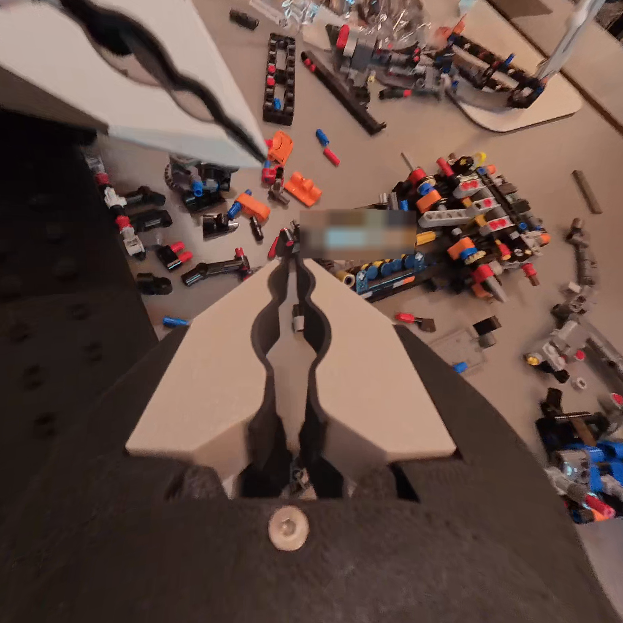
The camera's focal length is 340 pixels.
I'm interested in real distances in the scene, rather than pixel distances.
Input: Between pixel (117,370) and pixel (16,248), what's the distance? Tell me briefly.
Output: Roughly 3.1 inches.
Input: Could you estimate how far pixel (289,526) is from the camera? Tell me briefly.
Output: Roughly 2.1 inches.
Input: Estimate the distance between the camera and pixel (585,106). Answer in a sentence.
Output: The camera is 15.0 inches from pixel (585,106).
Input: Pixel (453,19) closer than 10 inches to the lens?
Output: no
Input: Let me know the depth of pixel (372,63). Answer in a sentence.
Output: The camera is 12.1 inches from pixel (372,63).
